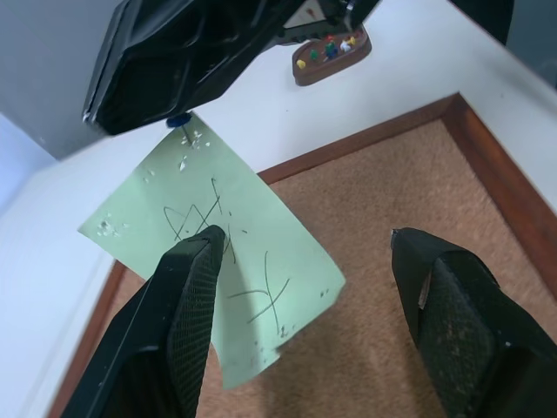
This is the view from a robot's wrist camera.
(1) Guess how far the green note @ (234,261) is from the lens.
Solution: Around 0.121 m.
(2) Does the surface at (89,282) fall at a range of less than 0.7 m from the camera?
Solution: Yes.
